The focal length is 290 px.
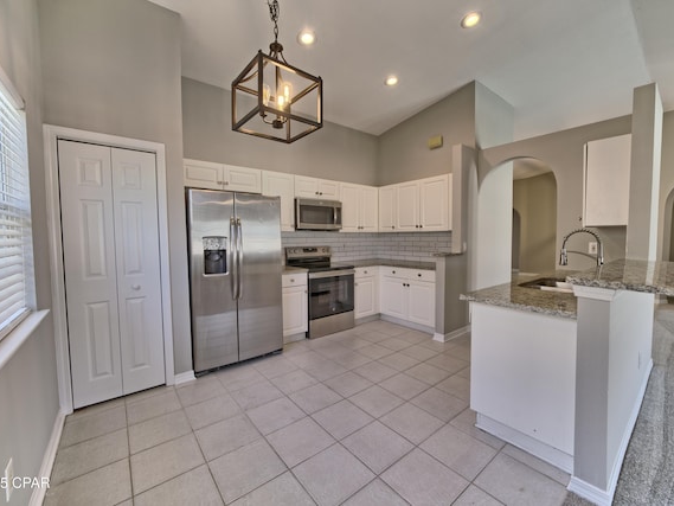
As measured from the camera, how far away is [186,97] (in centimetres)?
335

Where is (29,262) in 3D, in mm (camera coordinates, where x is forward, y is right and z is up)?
(1815, -1849, -57)

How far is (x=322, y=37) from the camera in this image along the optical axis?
9.57 feet

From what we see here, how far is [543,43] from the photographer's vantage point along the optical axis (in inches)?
123

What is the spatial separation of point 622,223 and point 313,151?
377 centimetres

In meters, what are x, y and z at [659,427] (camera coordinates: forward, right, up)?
(1.98, 2.23, -1.21)

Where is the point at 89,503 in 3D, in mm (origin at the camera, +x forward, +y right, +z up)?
(1517, -1248, -1263)

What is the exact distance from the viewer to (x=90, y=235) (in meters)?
2.30

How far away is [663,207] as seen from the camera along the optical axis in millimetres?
4858

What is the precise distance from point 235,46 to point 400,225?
3.02m

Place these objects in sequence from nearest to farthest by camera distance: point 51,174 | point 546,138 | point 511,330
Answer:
point 511,330, point 51,174, point 546,138

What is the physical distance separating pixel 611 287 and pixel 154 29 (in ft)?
12.0

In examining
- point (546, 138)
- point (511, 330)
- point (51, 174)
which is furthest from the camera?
point (546, 138)

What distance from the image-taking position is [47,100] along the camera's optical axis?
2166 millimetres

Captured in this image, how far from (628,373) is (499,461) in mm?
1018

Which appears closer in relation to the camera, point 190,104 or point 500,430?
point 500,430

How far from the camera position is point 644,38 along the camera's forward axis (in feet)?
10.2

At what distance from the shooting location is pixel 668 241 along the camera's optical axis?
5168 mm

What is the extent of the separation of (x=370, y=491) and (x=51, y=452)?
1913mm

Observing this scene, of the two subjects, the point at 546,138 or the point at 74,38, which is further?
the point at 546,138

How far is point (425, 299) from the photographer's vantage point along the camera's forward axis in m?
3.91

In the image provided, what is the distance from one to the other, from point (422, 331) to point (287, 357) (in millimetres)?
1890

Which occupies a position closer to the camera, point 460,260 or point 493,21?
point 493,21
